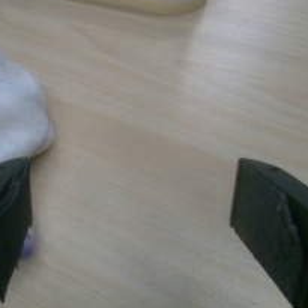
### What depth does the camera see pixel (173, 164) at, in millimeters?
173

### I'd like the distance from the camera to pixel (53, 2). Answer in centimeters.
26.0

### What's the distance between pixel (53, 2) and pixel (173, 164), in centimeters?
18.2

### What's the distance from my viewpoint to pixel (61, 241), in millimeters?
143

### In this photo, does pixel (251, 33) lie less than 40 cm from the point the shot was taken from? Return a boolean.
True

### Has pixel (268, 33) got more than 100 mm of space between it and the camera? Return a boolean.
True

